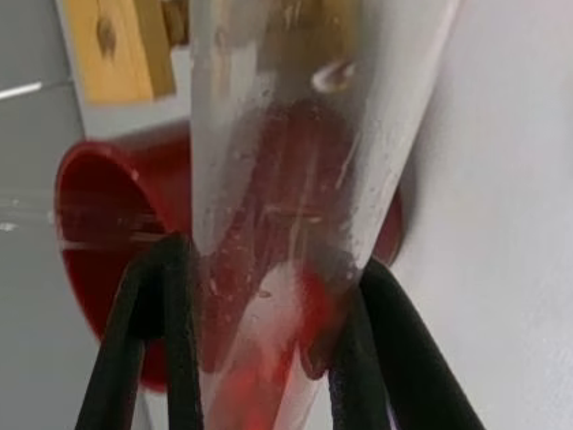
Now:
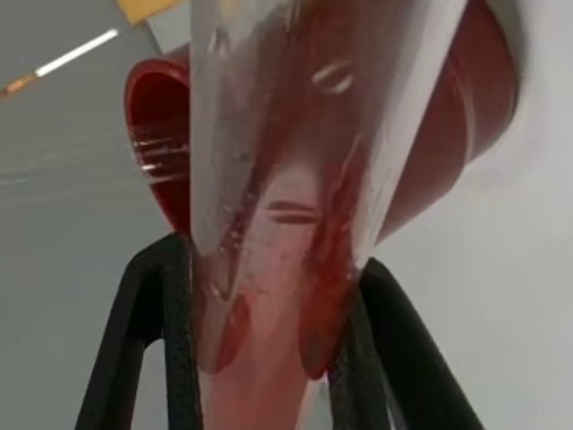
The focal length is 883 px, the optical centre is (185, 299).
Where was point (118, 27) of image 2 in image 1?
[40, 85]
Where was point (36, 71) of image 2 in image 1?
out of view
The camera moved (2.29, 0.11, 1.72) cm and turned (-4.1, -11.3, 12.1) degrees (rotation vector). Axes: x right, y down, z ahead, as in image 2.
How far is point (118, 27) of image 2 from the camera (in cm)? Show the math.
Same point in image 1: (40, 85)
Lens distortion: small
Without the rotation = (40, 85) rotated by (4.1, 11.3, -12.1) degrees = (165, 39)
Disparity in x = 165 - 118 = 47 px
Pixels from centre = 165 - 185 = -20 px
Depth = (focal length * move right - pixels from centre * move ahead) / disparity = (883 * 2.29 - (-20) * 1.72) / 47 = (2022.07 - (-34.4)) / 47 = 2056.47 / 47 = 43.8 cm
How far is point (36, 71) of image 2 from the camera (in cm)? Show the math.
Same point in image 1: out of view, so can't triangulate
Depth by eye ≈ 42.6 cm
